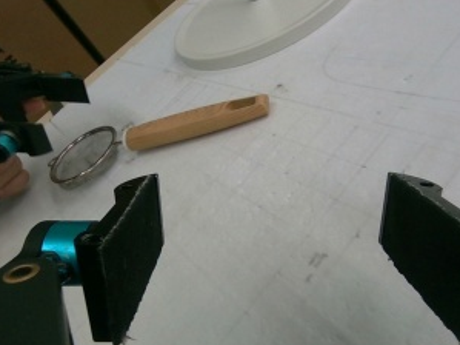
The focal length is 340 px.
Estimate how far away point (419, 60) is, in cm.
20.3
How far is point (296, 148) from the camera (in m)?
0.204
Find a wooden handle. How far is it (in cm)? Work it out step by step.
Location: (188, 125)
Opposite edges: (193, 109), (200, 134)
Size in pixels = √((200 - 193)² + (134 - 109)²) = 26 px
Real size ≈ 2.0 cm
Distance from the camera = focal length · real size / size in pixels = 340 · 2.0 / 26 = 26.2 cm
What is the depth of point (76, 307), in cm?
20.4
